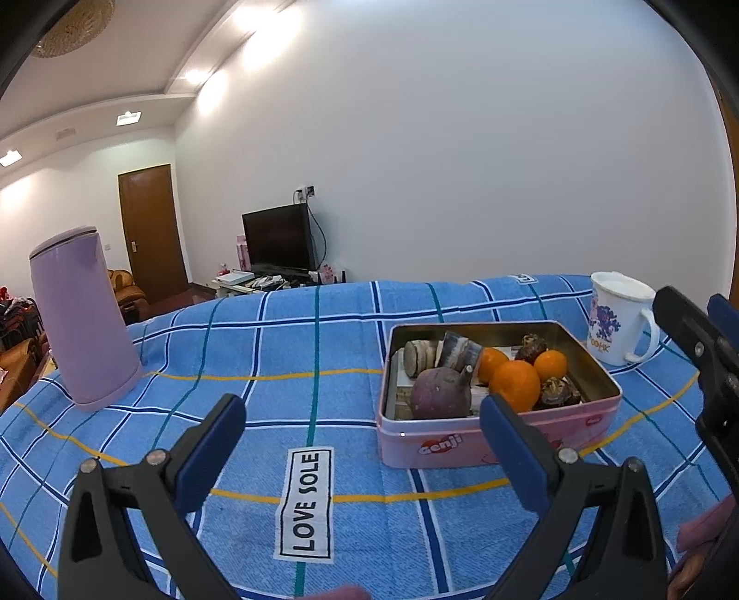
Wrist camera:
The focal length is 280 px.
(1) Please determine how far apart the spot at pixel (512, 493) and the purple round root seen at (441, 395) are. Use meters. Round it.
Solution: About 0.09 m
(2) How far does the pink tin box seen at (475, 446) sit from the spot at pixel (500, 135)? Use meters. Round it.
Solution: About 1.29 m
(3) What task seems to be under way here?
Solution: The grippers seem to be picking up or sorting the food items in the tin.
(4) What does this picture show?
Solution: A room with a blue plaid cloth in the foreground holding a tin of produce, a white mug and a tall lilac container, with dark gripper jaws in front and a TV and door in the background.
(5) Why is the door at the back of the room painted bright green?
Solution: The door at the back is brown, not green.
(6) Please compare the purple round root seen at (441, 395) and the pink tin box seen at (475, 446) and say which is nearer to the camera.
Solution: The pink tin box
